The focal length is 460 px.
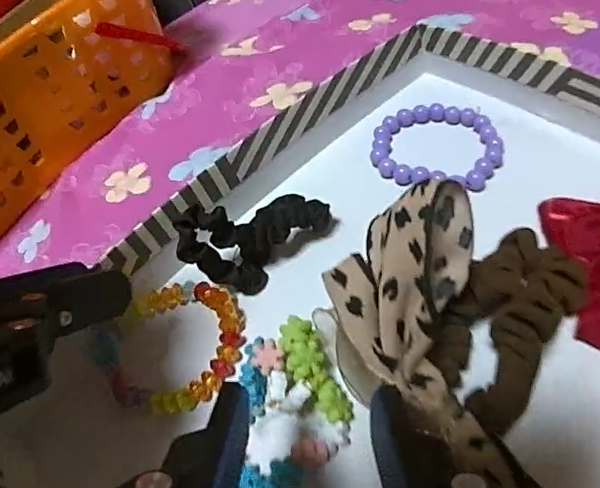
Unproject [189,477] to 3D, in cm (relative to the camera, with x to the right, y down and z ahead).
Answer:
(-2.1, 4.4, 7.8)

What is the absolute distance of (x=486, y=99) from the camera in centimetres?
23.8

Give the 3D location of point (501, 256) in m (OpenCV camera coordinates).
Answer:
(0.074, 0.004, 0.158)

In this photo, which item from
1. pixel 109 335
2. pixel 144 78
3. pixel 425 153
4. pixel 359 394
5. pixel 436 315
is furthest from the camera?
pixel 144 78

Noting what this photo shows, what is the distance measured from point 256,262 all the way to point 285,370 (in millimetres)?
58

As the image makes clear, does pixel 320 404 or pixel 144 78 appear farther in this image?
pixel 144 78

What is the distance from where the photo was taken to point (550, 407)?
0.441 ft

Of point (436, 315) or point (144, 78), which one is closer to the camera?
point (436, 315)

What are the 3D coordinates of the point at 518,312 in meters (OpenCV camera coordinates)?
(0.070, 0.021, 0.134)

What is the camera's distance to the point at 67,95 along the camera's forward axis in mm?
312

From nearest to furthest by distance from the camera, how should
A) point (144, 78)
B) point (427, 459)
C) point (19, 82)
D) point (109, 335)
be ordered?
point (427, 459)
point (109, 335)
point (19, 82)
point (144, 78)

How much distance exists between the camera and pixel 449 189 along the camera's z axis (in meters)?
0.123

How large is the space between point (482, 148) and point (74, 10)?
285 mm

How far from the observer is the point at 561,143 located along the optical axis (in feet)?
0.669

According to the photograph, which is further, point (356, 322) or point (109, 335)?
point (109, 335)

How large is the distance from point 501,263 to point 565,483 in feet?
0.267

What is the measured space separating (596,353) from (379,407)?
0.310 ft

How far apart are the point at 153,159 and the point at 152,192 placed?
35mm

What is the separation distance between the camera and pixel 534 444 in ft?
0.421

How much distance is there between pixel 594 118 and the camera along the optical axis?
19.1cm

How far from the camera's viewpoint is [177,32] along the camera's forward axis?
0.454 m

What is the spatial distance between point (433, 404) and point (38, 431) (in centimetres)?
18.6

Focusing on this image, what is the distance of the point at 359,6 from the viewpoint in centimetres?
36.9
